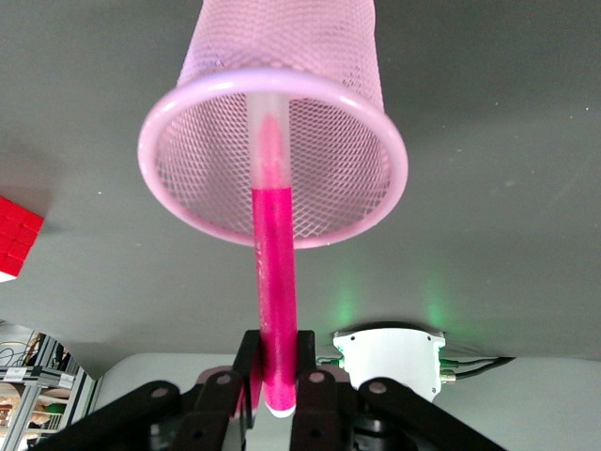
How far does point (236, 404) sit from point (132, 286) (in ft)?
1.392

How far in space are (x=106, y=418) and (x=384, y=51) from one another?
191 mm

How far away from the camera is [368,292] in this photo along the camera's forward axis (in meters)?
0.465

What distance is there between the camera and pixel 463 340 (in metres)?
0.651

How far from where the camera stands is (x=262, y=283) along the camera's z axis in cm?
13.4

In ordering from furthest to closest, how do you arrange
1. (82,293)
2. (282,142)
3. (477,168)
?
(82,293)
(477,168)
(282,142)

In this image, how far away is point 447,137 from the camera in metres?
0.233

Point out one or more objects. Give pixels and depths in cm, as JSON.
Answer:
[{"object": "pink marker", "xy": [274, 264], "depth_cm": 12.9}, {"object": "pink cup", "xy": [179, 188], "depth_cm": 13.9}]

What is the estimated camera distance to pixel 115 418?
98 mm

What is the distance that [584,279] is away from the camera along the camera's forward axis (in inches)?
16.20

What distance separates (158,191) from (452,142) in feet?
0.617

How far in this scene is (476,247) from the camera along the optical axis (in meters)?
0.355

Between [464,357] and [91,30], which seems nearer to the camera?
[91,30]

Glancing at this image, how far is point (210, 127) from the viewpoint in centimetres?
16.1

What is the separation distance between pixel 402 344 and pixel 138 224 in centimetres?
41.5

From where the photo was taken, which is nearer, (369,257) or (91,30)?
(91,30)

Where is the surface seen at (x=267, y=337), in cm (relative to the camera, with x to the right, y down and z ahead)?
(-1.4, 4.1, 13.8)

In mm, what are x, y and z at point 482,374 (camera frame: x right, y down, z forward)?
(374, 303, 756)
